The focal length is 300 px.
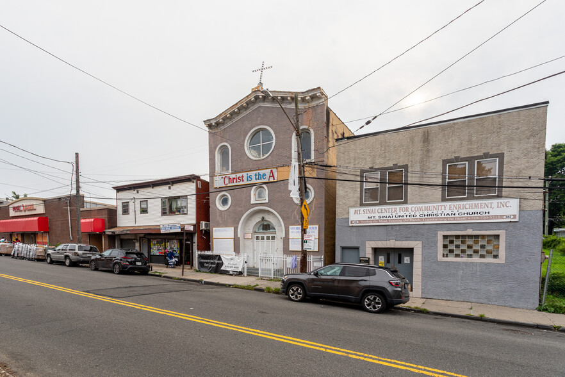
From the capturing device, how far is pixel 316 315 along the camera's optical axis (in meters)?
8.65

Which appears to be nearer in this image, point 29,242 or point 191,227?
point 191,227

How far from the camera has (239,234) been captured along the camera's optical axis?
1844cm

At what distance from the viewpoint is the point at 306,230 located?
14352mm

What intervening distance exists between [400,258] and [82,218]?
27.3m

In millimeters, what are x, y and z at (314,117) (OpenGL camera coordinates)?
(1750, 3906, -16359)

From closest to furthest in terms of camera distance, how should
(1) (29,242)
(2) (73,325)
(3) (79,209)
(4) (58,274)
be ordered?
(2) (73,325) → (4) (58,274) → (3) (79,209) → (1) (29,242)

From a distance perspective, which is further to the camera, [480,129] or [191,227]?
[191,227]

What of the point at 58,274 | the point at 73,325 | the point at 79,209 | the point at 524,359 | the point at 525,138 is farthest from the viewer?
the point at 79,209

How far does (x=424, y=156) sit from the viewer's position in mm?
12773

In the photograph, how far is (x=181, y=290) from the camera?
12461 millimetres

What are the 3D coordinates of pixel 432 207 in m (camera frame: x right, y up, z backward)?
(6.21, -0.78, -12.31)

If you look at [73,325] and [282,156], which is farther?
[282,156]

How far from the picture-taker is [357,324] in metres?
7.79

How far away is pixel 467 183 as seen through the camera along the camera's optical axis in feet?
38.9

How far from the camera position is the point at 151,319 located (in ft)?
24.9

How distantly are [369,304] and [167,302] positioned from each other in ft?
21.6

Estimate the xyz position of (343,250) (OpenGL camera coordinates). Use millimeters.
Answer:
(2927, -2989, -14336)

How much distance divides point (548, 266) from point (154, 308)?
42.1ft

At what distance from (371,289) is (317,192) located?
720 centimetres

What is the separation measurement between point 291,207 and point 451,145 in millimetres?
8377

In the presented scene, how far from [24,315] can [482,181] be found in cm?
1556

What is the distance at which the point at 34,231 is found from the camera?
3281cm
